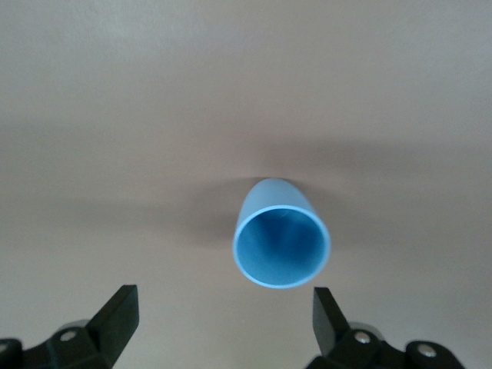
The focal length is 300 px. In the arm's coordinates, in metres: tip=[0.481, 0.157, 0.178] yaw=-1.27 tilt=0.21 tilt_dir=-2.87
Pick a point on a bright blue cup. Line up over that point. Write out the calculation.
Bright blue cup: at (280, 246)
Going straight down, the gripper lands at: (233, 231)
Gap right in the picture ≈ 0.044 m
Gap up in the picture ≈ -0.043 m
Picture right, in the arm's axes = (cos(yaw), sin(yaw)) = (cos(-1.27), sin(-1.27)) = (0.296, -0.955)
Picture up, in the arm's axes = (-sin(yaw), cos(yaw)) = (0.955, 0.296)
Move = gap right * picture right + gap up * picture up = 0.044 * (0.296, -0.955) + (-0.043) * (0.955, 0.296) = (-0.028, -0.055) m
New position = tip + move = (0.481, 0.157) + (-0.028, -0.055) = (0.453, 0.102) m
Length of the move = sqrt((-0.028)^2 + (-0.055)^2) = 0.062 m
Lined up to begin with (within 0.02 m)? 0.062 >= 0.02, so no
